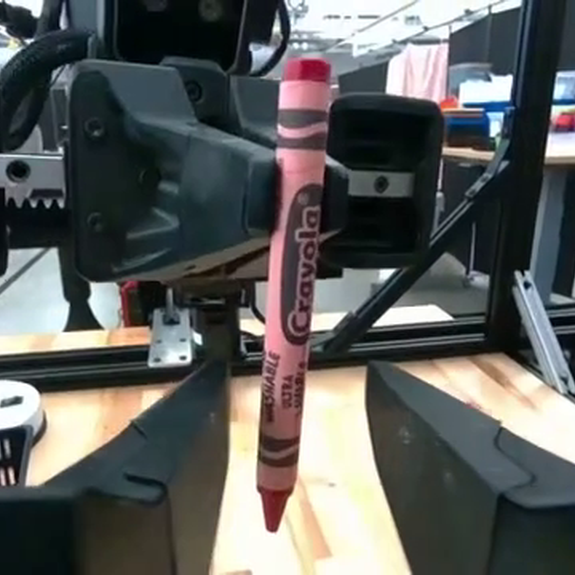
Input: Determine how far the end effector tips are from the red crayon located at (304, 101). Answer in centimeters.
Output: around 5.6 cm
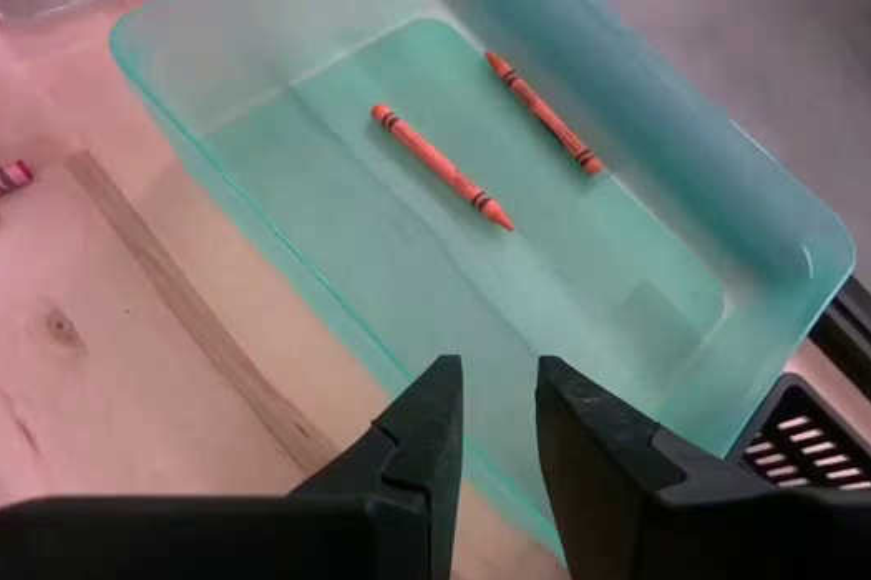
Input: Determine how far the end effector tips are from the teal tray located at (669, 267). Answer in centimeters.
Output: around 20.0 cm
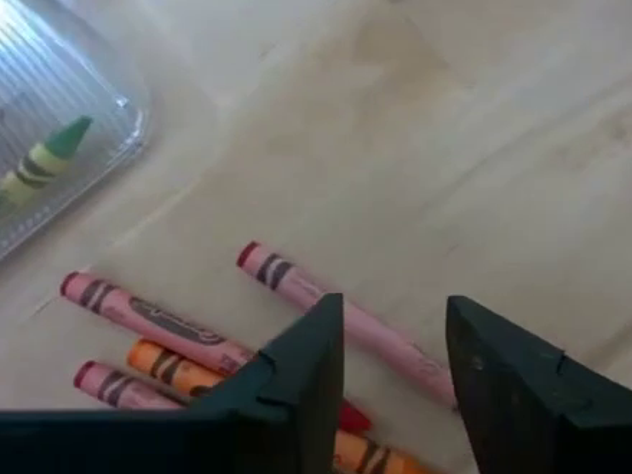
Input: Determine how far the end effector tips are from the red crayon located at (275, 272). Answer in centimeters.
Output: around 3.8 cm
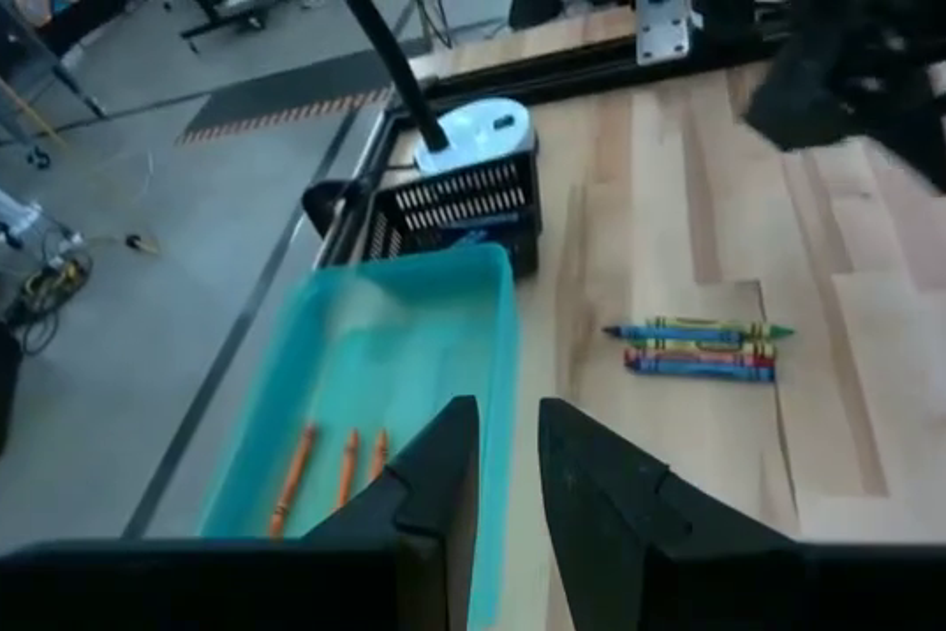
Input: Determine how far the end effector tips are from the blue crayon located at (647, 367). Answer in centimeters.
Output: around 29.6 cm
